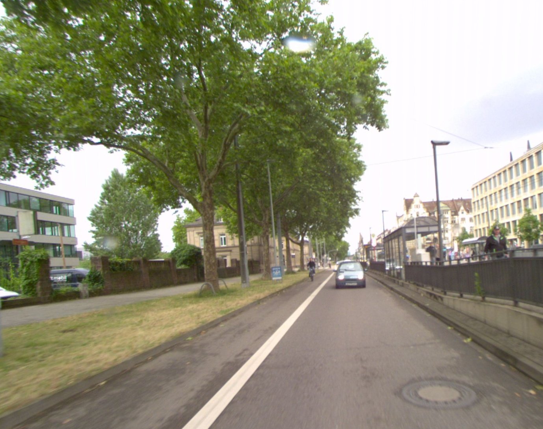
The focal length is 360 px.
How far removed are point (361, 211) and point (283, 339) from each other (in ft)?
86.8

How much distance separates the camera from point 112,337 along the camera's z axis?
9162 millimetres

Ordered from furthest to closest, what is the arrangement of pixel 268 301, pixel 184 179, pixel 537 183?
pixel 537 183
pixel 184 179
pixel 268 301

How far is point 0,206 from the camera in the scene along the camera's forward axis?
62737 mm

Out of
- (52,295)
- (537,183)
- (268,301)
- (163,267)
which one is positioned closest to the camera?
(268,301)

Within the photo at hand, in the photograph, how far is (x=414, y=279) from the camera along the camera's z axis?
13442mm

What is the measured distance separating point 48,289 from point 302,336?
18022 millimetres

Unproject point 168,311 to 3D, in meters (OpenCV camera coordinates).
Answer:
(-3.55, 3.57, 13.74)

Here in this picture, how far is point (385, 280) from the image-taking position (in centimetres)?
2173

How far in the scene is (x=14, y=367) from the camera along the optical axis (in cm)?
690

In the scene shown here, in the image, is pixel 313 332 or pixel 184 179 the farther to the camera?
pixel 184 179

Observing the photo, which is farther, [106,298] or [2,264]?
[2,264]

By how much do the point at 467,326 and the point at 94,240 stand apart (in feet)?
184

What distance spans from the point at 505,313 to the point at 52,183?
22.6 meters

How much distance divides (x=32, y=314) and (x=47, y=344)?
29.4ft

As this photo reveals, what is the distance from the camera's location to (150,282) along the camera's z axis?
30.5m

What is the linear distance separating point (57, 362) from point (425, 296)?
9.58 metres

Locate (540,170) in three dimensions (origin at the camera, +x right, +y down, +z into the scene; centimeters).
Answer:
(4753, -832, 5668)

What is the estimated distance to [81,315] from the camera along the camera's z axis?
14966 millimetres

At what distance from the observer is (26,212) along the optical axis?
2139 centimetres

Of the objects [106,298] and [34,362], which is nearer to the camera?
[34,362]

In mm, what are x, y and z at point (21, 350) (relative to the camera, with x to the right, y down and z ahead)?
(-5075, 2922, 8521)

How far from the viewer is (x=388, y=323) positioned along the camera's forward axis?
8.34 m
